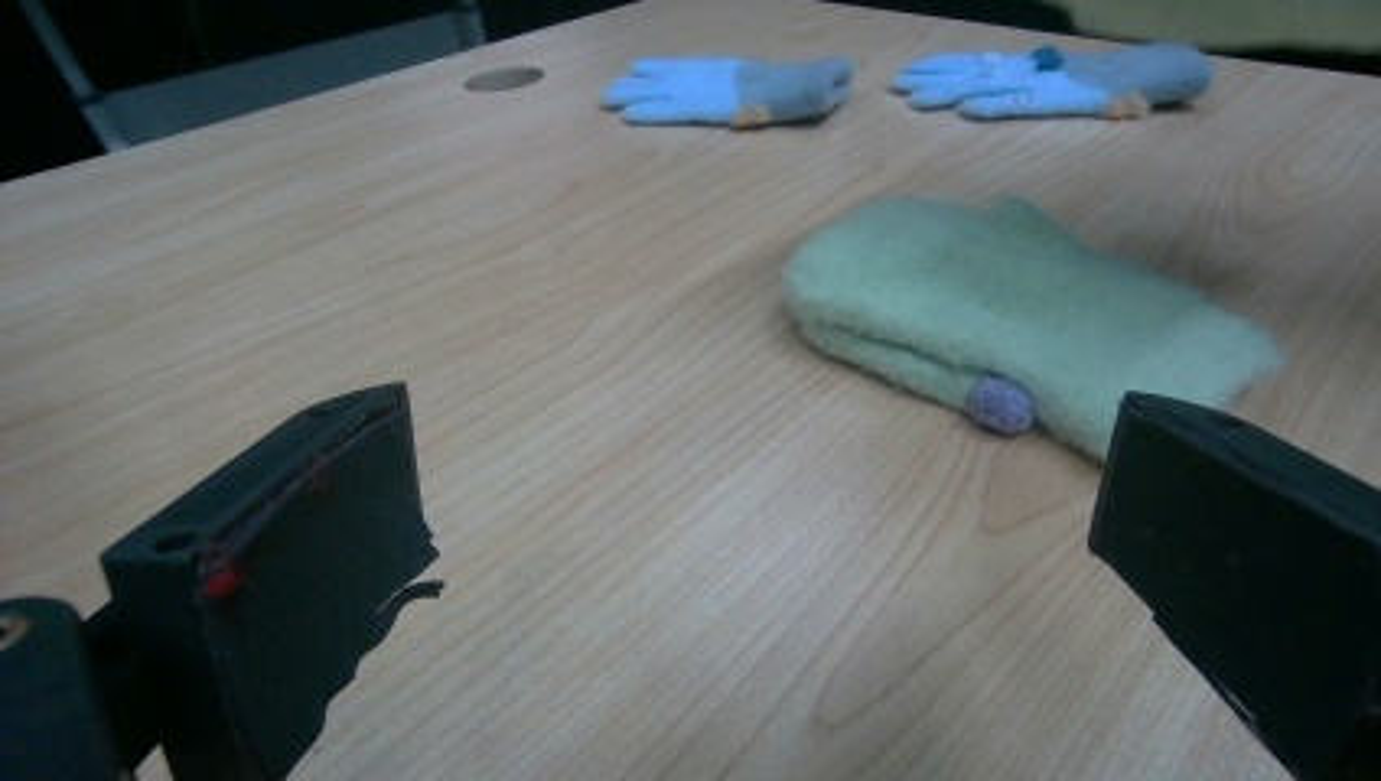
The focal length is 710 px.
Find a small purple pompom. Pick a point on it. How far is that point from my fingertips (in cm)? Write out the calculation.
Where the fingertips would meet: at (750, 438), depth ≈ 11.4 cm
Small purple pompom: at (998, 405), depth ≈ 17.1 cm
Forward = object depth - fingertip depth = 17.1 - 11.4 = 5.7 cm
Right of the fingertips ≈ 6.5 cm
Down from the fingertips ≈ -0.4 cm
Total distance = √(forward² + right² + down²) = √(5.7² + 6.5² + (-0.4)²) = 8.7 cm
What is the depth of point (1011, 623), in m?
0.136
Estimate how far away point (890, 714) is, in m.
0.124
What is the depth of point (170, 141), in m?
0.398
